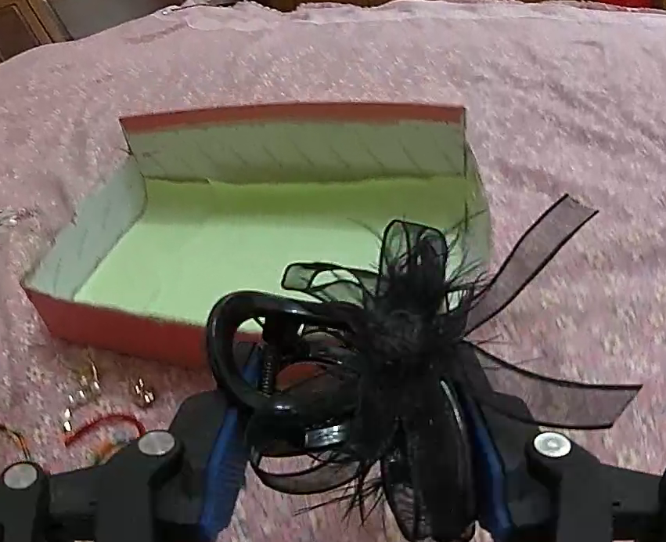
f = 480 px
Operator: Where along the depth axis is the black hair clip near (397,378), counting from the camera? (Use "can't see it" if it's out of view.)
Robot: 9.2cm.
Operator: Where in the image can you see the box? (Use "can't see it" if it's out of view.)
Robot: (272,229)
Operator: Tell me how far it is between point (165,144) and point (211,13).
Robot: 109.3cm.
Operator: Estimate the distance from the camera to point (443,53).
Robot: 55.6cm.
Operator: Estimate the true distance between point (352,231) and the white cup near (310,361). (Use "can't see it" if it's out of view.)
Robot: can't see it
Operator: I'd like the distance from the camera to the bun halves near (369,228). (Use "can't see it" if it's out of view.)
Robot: can't see it
